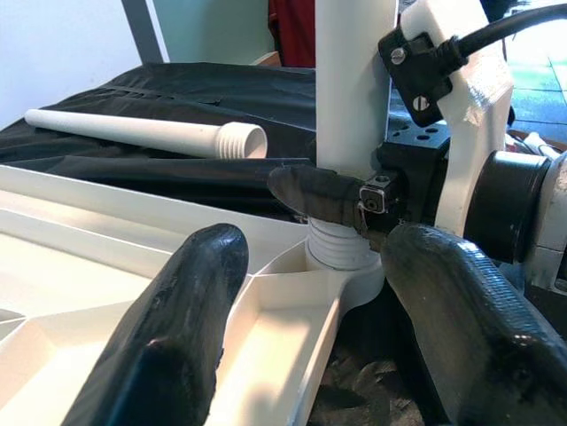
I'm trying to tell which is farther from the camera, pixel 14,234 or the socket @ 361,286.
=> pixel 14,234
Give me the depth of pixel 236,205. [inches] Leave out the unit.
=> 11.4
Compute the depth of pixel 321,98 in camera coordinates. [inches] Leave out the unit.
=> 6.0
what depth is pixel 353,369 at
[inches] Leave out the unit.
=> 7.2
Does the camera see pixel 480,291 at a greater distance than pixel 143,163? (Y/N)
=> N
